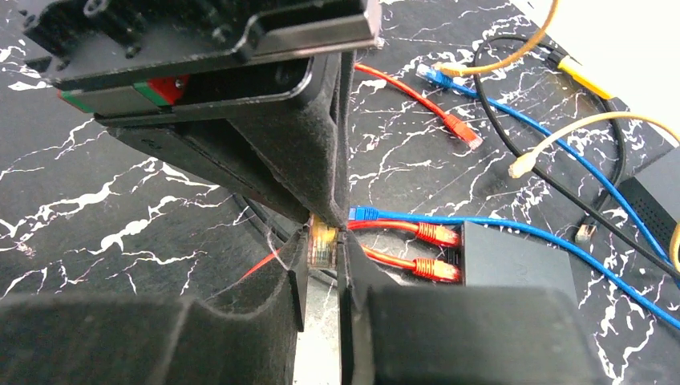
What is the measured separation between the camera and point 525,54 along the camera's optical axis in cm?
47.8

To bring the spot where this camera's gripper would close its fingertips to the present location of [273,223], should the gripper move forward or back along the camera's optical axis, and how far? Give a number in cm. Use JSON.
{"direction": "forward", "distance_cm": 9.5}

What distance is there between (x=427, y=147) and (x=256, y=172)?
0.255 m

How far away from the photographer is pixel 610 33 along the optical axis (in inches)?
19.33

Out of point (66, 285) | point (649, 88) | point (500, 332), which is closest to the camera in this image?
point (500, 332)

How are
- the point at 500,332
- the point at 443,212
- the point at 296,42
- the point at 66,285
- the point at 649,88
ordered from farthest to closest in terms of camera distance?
the point at 649,88 > the point at 443,212 > the point at 66,285 > the point at 296,42 > the point at 500,332

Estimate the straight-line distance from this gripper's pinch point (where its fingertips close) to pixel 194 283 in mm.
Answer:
113

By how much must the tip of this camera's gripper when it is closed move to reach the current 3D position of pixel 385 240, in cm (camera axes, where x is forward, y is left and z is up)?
(12.2, -4.3, -1.7)

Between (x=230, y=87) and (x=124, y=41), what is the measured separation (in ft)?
0.067

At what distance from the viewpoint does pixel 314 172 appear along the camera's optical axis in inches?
3.43

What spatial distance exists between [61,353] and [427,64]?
16.64 inches

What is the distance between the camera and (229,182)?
0.347ft

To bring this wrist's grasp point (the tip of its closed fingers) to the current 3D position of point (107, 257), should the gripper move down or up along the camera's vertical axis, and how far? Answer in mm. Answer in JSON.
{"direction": "down", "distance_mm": 19}

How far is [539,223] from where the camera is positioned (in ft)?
1.079

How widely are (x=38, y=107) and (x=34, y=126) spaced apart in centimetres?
1.6

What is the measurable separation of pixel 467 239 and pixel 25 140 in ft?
1.033

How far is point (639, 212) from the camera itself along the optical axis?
1.232ft

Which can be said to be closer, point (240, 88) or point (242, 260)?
point (240, 88)

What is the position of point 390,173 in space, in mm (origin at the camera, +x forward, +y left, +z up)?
(305, -43, 20)

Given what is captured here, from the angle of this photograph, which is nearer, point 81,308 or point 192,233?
point 81,308

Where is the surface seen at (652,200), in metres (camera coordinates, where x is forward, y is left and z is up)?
(0.364, -0.330, -0.005)

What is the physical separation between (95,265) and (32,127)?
112mm

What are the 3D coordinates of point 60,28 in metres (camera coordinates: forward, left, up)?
(0.070, 0.057, 0.034)

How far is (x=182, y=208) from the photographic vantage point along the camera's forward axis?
9.33 inches

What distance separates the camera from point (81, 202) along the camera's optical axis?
219mm

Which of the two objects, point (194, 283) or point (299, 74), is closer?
point (299, 74)

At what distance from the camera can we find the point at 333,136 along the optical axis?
0.254 feet
